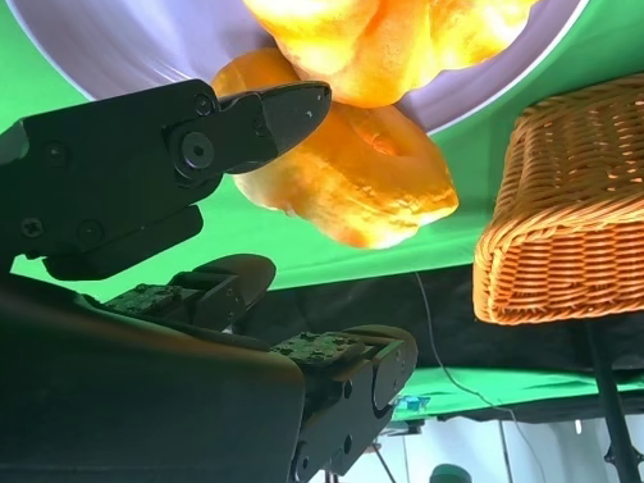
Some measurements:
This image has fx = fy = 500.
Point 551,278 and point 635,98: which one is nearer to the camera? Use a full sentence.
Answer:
From the camera's viewpoint, the closer of point 551,278 and point 635,98 is point 635,98.
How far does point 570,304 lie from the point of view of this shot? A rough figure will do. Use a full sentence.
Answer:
Point 570,304 is at a depth of 356 millimetres.
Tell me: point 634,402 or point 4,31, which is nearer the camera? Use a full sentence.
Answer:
Looking at point 634,402 and point 4,31, what sits nearer the lens is point 4,31.
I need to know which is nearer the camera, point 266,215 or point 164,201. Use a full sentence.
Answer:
Between point 266,215 and point 164,201, the one more in the foreground is point 164,201.
